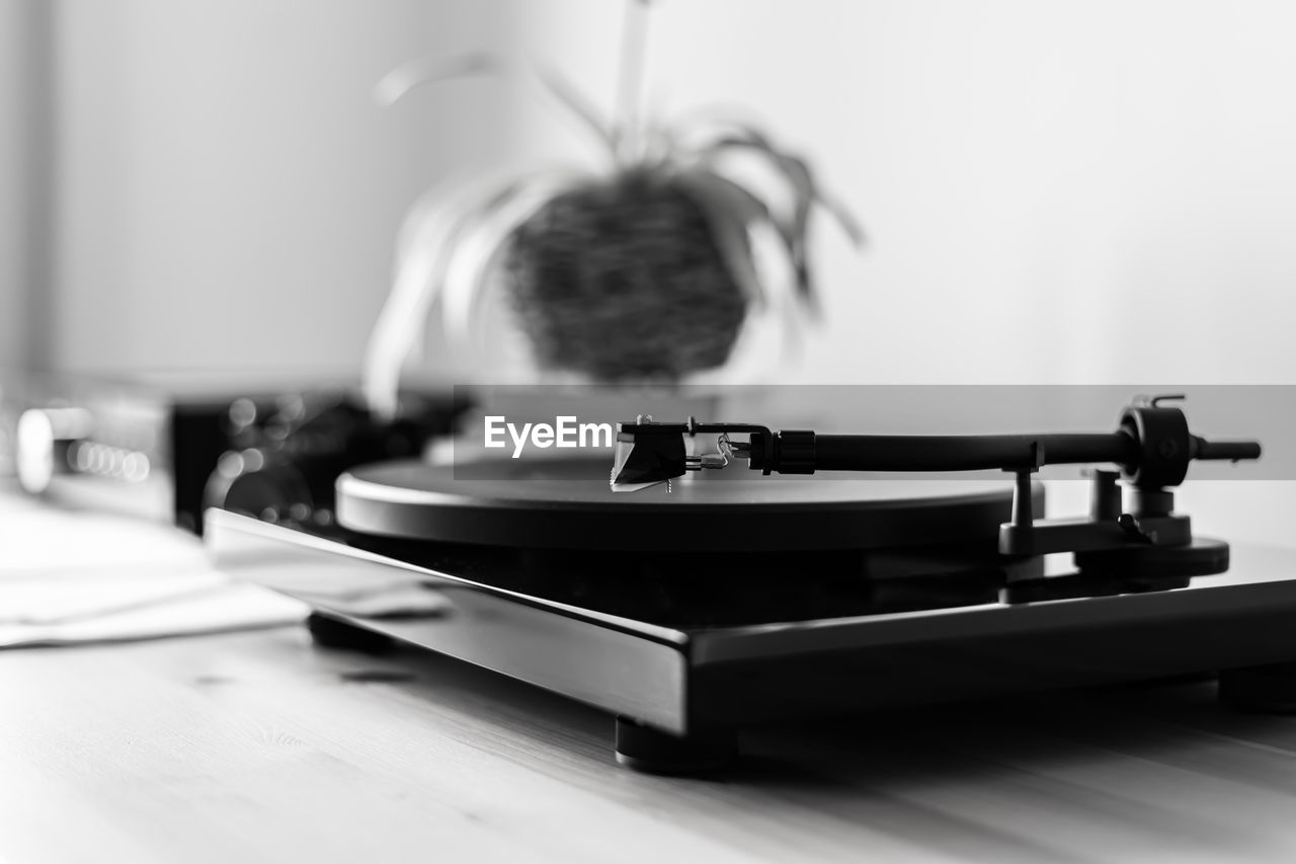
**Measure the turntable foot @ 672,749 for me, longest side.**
Estimated 1.7 inches.

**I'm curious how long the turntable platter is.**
close to 11.1 inches

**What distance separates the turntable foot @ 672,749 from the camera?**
Depth: 31.1 inches.

